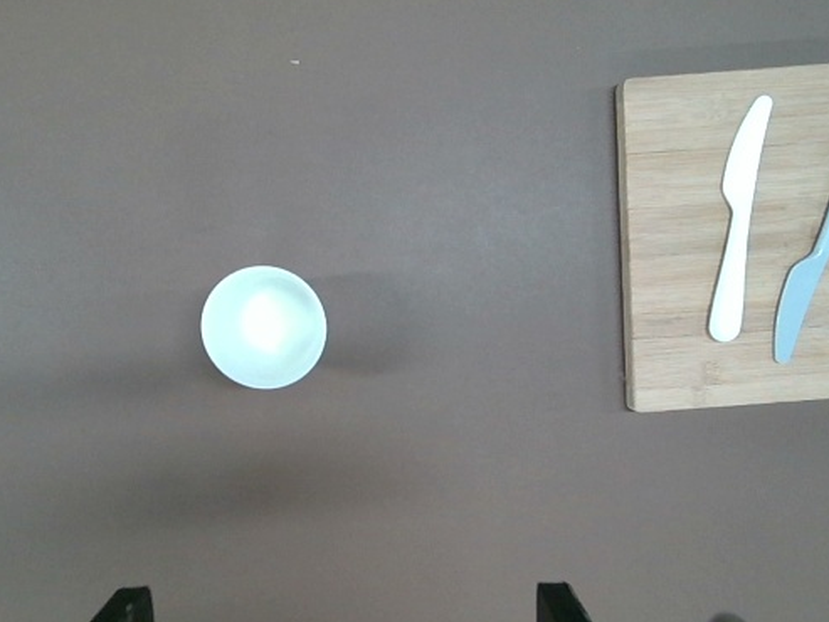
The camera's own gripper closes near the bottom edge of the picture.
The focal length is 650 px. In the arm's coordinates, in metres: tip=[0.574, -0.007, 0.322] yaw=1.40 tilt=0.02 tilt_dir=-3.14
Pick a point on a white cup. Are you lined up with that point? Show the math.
White cup: at (261, 320)
Spot straight below the gripper: (370, 394)
Offset right in the image ≈ -0.071 m
Offset up in the image ≈ 0.058 m
Image right, in the arm's axes = (cos(yaw), sin(yaw)) = (cos(1.40), sin(1.40)) = (0.170, 0.985)
Image up, in the arm's axes = (-sin(yaw), cos(yaw)) = (-0.985, 0.170)
Move = offset right * image right + offset up * image up = -0.071 * (0.170, 0.985) + 0.058 * (-0.985, 0.170) = (-0.069, -0.060) m
Target = tip + move = (0.574, -0.007) + (-0.069, -0.060) = (0.505, -0.067) m
Length of the move = sqrt((-0.069)^2 + (-0.060)^2) = 0.091 m
Lined up (within 0.02 m)? 0.091 >= 0.02, so no
